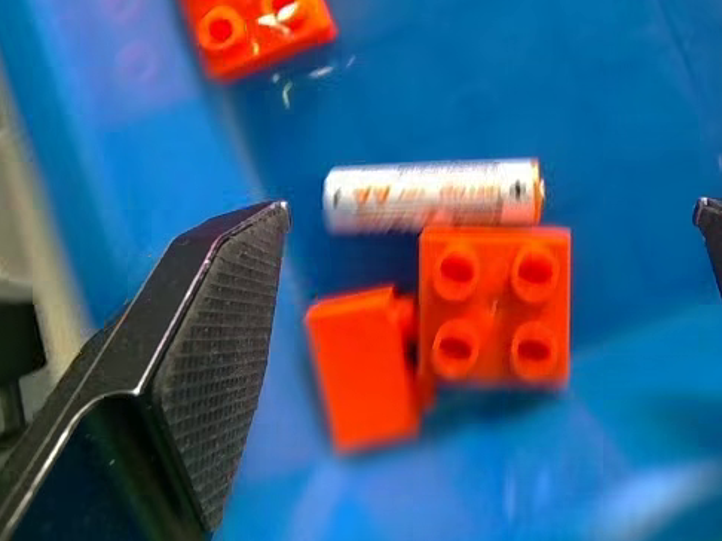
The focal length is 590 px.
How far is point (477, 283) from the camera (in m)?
0.121
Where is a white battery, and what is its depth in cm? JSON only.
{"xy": [401, 196], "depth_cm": 12.4}
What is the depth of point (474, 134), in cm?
14.0
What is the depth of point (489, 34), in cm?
14.2
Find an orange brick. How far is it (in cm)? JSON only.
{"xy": [253, 0], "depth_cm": 13.4}
